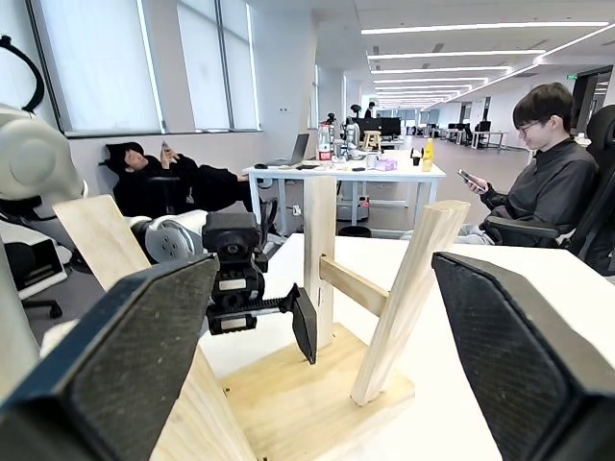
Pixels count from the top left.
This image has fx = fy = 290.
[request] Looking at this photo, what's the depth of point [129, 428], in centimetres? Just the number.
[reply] 6.4
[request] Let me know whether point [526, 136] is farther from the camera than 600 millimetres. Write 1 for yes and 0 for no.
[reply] 1
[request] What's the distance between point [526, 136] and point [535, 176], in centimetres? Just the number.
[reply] 17.4
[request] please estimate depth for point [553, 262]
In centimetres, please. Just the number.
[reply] 66.0
